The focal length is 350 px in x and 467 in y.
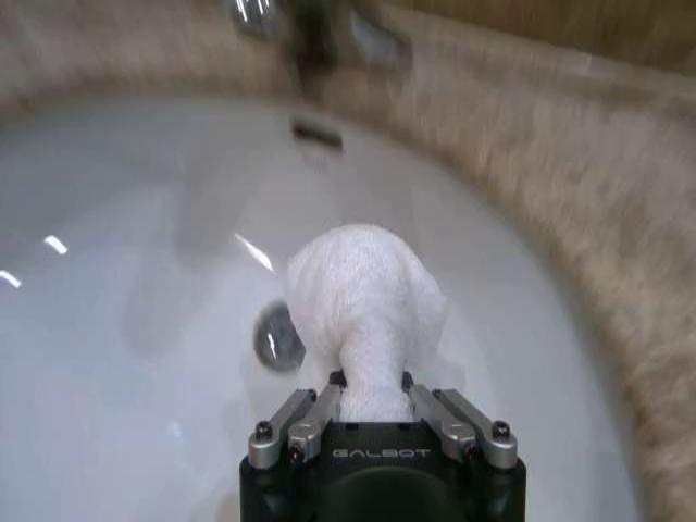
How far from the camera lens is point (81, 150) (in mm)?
268

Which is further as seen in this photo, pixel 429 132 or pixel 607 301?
pixel 429 132

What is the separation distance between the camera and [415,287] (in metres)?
0.207

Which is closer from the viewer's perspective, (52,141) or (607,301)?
(607,301)

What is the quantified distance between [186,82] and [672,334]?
343mm

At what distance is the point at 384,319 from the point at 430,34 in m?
0.225

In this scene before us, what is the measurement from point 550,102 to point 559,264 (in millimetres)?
122

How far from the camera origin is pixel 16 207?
0.252m

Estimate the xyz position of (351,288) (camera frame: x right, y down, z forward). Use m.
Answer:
(0.001, 0.011, 0.191)

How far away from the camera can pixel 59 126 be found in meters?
0.264

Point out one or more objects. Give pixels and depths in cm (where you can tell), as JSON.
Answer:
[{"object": "drain", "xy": [278, 336]}, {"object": "towel", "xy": [368, 308], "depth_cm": 18.5}]

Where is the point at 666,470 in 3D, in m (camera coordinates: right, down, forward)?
(0.136, 0.068, 0.150)

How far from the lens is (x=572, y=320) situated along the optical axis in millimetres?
196

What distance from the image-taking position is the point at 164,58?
0.938 ft

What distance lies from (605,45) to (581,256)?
166 mm

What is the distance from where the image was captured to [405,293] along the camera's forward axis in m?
0.198

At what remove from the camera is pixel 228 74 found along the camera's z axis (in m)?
0.283
